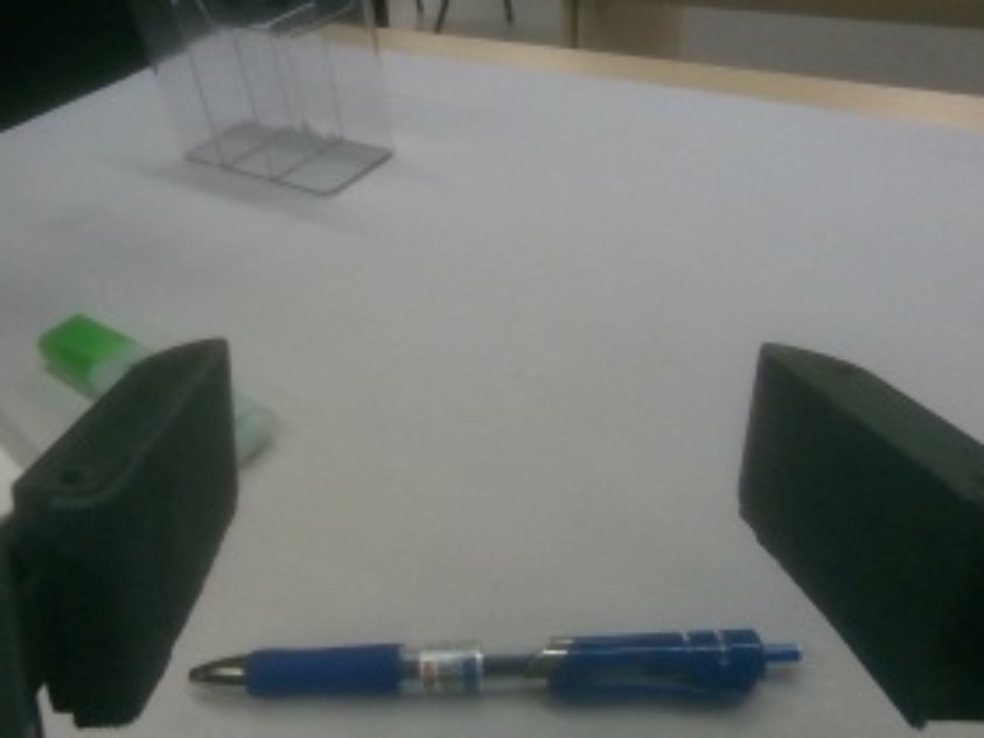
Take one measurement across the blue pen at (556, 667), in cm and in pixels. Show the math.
Actual size: about 14.6 cm
Edges: (190, 677), (792, 662)
Size in pixels = sqrt((792 - 190)^2 + (677 - 662)^2) = 602 px
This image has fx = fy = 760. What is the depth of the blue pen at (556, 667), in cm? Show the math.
Distance = focal length * actual size / size in pixels = 760 * 14.6 / 602 = 18.4 cm
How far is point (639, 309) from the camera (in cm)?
29.8
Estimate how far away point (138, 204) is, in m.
0.43
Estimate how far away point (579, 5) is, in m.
1.79
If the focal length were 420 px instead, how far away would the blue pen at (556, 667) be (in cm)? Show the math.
Distance = focal length * actual size / size in pixels = 420 * 14.6 / 602 = 10.2 cm
